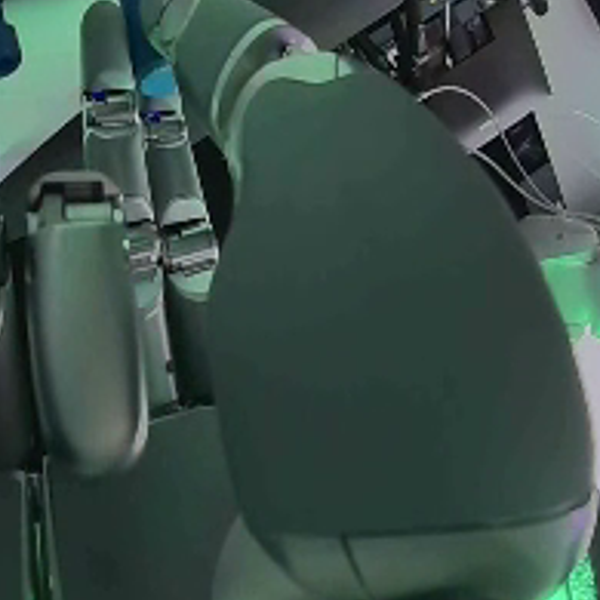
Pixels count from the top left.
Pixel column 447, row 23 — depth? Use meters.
1.266 meters
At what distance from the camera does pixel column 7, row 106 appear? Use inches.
5.9 inches
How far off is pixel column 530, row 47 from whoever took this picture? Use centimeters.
124.5 centimeters
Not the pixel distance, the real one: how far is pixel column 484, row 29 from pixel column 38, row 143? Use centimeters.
151.9 centimeters
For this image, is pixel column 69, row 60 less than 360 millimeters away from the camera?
yep
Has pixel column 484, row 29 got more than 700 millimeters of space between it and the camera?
yep
